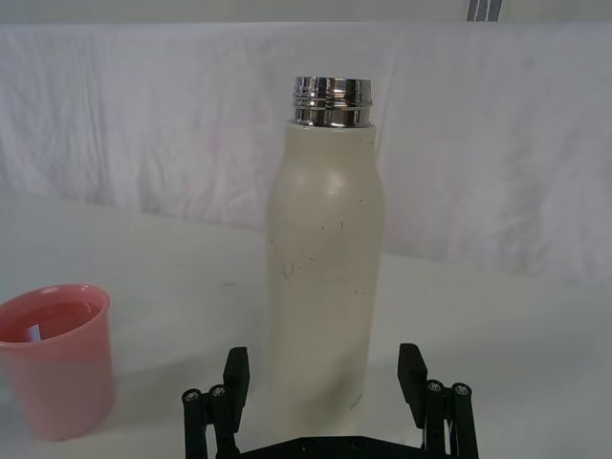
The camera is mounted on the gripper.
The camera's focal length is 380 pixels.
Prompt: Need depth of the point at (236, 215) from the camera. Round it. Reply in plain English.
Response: Along the camera's viewing axis, the point at (236, 215) is 27 in out.

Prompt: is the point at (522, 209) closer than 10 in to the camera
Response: No

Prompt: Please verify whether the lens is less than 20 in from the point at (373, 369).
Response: Yes

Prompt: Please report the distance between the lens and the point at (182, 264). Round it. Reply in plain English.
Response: From the viewpoint of this photo, the point at (182, 264) is 19 in away.

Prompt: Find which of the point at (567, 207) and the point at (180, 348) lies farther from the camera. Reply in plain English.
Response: Given the point at (567, 207) and the point at (180, 348), the farther one from the lens is the point at (567, 207).

